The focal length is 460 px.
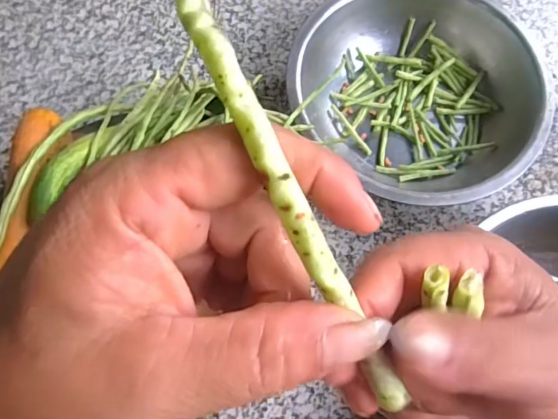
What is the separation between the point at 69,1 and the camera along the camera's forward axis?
31.97 inches

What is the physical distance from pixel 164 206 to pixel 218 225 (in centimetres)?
2.1

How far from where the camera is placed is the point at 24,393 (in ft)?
0.369

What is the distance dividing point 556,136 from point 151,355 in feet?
2.409

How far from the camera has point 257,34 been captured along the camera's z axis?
75.3 cm

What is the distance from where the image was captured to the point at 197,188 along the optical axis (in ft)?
0.386

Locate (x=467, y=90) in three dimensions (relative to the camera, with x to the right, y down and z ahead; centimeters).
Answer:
(29.5, -18.6, 66.7)

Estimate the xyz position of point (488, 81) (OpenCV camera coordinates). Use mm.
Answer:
(333, -203, 674)

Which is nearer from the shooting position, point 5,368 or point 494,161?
point 5,368

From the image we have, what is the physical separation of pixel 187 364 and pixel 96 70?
2.458 ft

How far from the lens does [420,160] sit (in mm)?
659

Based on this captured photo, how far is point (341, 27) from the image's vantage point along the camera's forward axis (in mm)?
667

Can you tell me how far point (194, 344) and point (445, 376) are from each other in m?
0.068

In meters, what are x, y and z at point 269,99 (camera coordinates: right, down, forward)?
(-0.013, -0.173, 0.710)

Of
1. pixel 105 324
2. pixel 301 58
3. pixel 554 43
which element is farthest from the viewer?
pixel 554 43

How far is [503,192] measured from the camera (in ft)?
2.100

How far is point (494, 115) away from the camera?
2.170ft

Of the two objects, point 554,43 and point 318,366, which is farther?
point 554,43

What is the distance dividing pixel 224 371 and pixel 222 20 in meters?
0.745

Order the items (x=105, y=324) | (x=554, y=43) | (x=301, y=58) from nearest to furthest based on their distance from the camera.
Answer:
1. (x=105, y=324)
2. (x=301, y=58)
3. (x=554, y=43)

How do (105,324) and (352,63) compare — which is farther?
(352,63)

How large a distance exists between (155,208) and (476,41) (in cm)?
69.5

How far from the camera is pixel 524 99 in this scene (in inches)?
24.08
